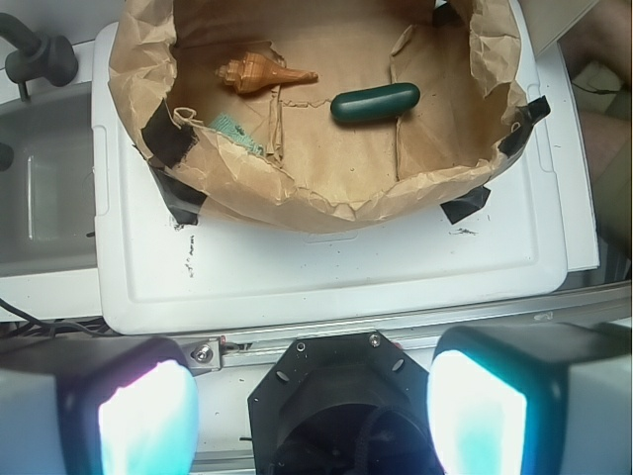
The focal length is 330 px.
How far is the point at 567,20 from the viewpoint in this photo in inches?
9.23

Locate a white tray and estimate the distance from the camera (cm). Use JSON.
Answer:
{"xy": [326, 276], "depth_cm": 27.9}

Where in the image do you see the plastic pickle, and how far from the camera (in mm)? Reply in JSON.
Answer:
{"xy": [375, 102], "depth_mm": 266}

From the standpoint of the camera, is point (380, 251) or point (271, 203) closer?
point (271, 203)

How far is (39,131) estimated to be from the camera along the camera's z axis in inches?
12.37

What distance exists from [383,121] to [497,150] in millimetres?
146

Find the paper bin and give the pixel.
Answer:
(326, 198)

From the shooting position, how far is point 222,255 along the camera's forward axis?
28.3cm

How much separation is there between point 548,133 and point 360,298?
0.764 feet

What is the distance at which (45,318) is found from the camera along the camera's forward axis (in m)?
0.287

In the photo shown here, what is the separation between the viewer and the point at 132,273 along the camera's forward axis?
284 millimetres

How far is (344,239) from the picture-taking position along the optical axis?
11.03 inches

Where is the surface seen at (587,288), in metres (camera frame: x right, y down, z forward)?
(0.260, 0.042, 0.274)

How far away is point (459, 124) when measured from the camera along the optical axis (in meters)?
0.282

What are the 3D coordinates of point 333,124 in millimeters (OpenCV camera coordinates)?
(29, -104, 287)

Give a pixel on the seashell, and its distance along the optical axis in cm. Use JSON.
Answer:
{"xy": [263, 75], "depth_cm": 26.8}

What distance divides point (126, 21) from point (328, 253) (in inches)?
8.46

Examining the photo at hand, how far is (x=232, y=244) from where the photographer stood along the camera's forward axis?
0.283 m

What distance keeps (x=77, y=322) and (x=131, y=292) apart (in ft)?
0.203

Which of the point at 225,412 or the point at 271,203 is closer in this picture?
the point at 271,203
